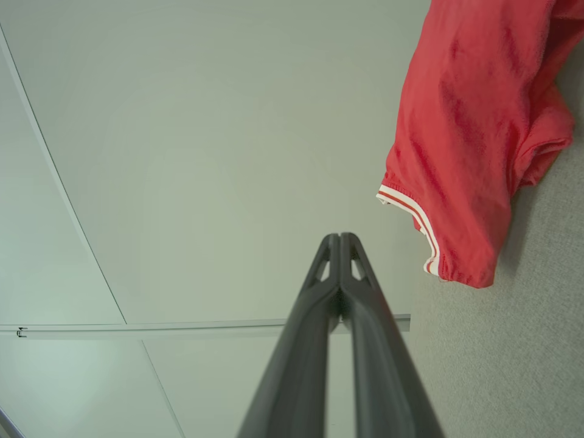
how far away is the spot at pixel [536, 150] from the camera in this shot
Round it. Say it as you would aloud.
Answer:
Thirteen centimetres.
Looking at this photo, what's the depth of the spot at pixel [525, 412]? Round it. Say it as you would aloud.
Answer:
Sixteen centimetres.
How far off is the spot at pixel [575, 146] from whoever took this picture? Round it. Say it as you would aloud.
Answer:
Eleven centimetres.
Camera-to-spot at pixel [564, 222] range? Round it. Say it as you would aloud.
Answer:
Twelve centimetres.
